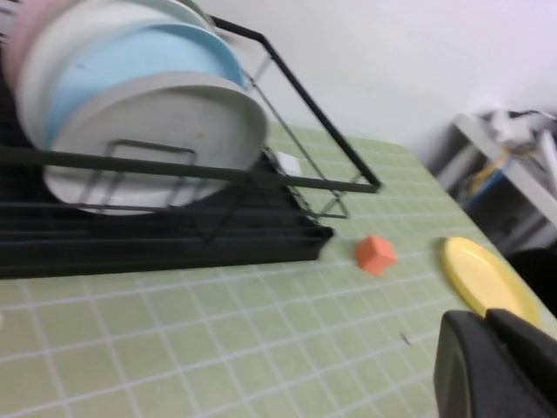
point (274, 214) observed depth	26.2in
point (255, 194) depth estimate	27.0in
depth of point (57, 182)	17.6in
